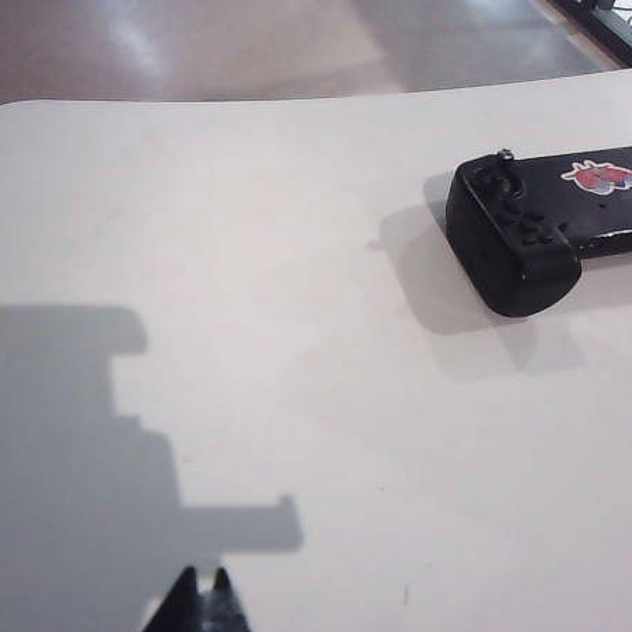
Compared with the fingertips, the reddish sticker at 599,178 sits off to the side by 22 centimeters to the right.
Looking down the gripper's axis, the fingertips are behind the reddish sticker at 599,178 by 34 centimeters.
